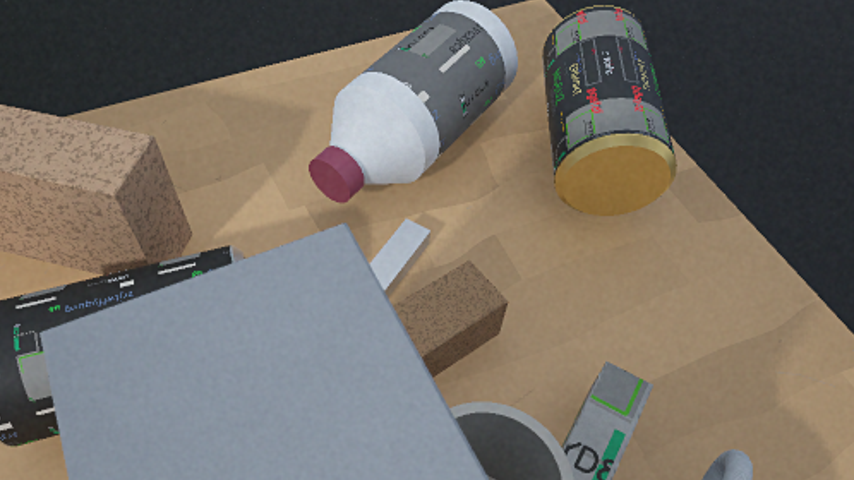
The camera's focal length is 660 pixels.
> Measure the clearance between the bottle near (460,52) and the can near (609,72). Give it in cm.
1.8 centimeters
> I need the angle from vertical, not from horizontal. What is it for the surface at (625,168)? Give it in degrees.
0°
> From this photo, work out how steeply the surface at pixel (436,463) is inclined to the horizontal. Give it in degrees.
0°
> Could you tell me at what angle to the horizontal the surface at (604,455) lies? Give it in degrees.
0°
